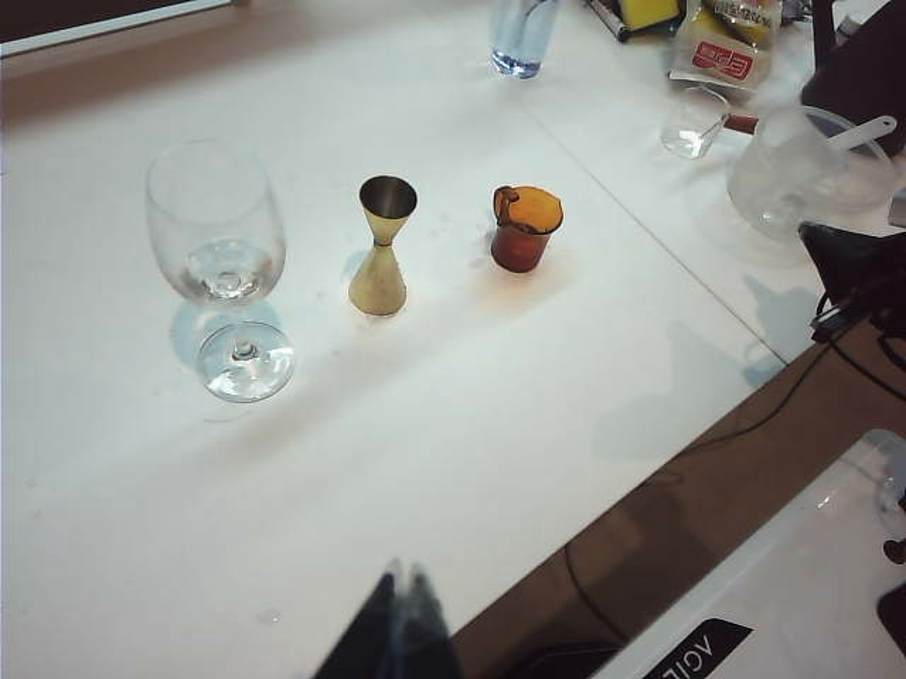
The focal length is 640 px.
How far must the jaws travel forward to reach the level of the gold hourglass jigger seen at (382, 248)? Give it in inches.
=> I'd say 16.9 inches.
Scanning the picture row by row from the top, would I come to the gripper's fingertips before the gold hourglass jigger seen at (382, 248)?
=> No.
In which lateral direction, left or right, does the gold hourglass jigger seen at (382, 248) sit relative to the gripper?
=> It's left for the gold hourglass jigger seen at (382, 248).
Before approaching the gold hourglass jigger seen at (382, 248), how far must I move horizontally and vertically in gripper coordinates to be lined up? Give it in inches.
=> The alignment correction needed for the gold hourglass jigger seen at (382, 248) in the gripper frame is 2.4 inches left and 4.2 inches down.
